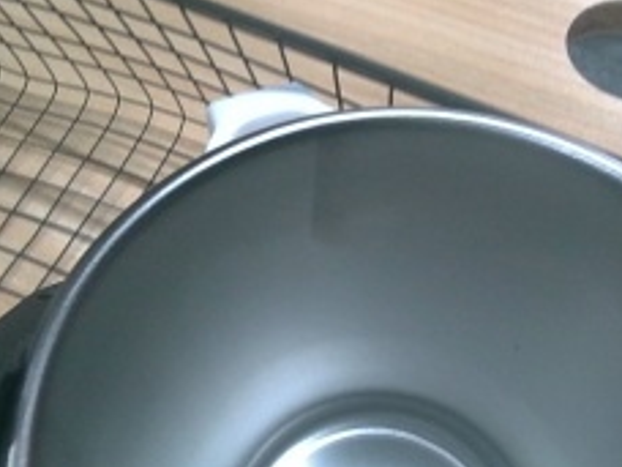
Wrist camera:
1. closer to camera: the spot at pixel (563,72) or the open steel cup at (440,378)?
Should be the open steel cup at (440,378).
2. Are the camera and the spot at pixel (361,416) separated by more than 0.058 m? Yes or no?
Yes.
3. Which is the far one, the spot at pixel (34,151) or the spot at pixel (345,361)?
I think the spot at pixel (34,151).
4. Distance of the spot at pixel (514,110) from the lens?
0.208 m.
